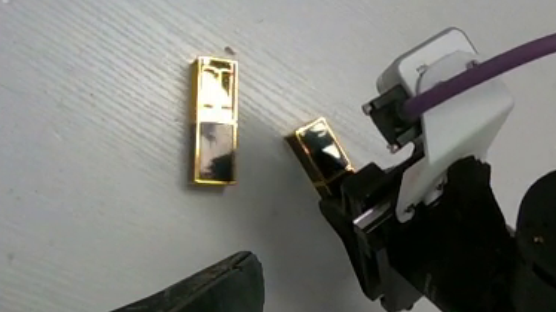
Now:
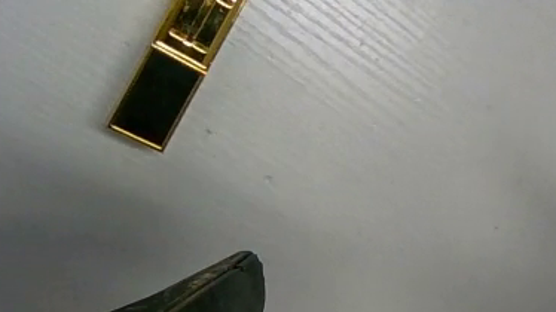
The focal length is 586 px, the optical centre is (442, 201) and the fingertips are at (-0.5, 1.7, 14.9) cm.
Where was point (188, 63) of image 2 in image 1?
[223, 120]
